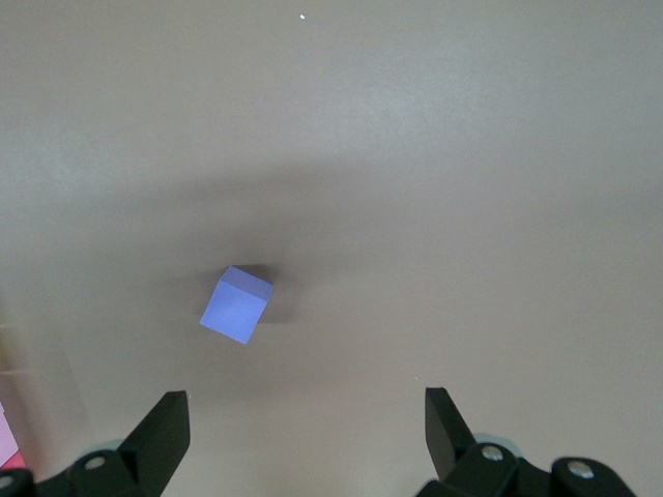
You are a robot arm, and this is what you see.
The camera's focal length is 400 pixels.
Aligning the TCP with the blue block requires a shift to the left.
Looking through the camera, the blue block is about 456 millimeters away.
